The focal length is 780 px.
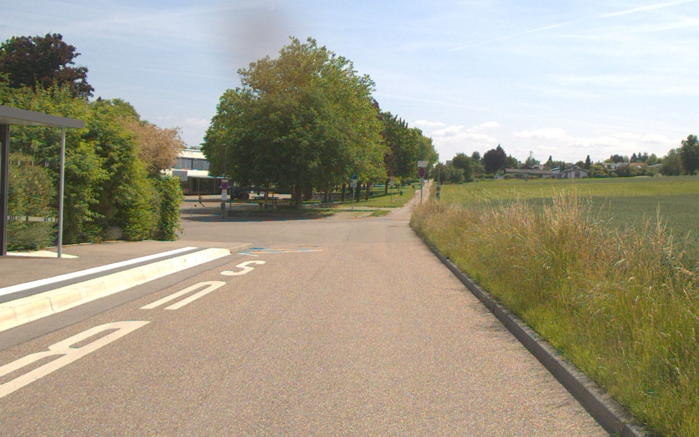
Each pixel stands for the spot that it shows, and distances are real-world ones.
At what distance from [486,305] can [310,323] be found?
3.05 metres

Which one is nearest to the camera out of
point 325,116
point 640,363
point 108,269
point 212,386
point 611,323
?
point 640,363

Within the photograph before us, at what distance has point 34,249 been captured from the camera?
1782 centimetres

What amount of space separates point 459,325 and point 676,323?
14.5ft

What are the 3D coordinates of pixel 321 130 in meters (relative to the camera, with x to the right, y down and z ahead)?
(-2.29, -7.13, 66.06)

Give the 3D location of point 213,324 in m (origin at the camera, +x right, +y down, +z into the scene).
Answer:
(-1.66, 1.23, 9.69)

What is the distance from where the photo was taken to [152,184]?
83.1 feet

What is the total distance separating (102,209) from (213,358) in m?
15.9

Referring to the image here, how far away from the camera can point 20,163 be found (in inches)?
620

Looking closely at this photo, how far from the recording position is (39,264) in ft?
48.3

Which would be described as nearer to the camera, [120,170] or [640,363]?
[640,363]

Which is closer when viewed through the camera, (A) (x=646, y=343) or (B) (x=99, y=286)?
(A) (x=646, y=343)

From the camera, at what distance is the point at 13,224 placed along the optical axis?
657 inches

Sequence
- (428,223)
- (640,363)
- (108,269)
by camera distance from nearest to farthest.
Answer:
(640,363) → (108,269) → (428,223)

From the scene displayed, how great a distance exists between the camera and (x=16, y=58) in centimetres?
5973

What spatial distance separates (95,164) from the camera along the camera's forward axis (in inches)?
769

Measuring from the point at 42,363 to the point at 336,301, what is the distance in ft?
17.5

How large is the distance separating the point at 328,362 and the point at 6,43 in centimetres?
6722

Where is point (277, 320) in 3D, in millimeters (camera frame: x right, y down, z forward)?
(-921, 1243, 10063)

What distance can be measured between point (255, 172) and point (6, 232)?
165ft

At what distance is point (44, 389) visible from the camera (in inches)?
251

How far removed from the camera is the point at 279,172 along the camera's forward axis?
6655 cm

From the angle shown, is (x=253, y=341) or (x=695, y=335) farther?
(x=253, y=341)
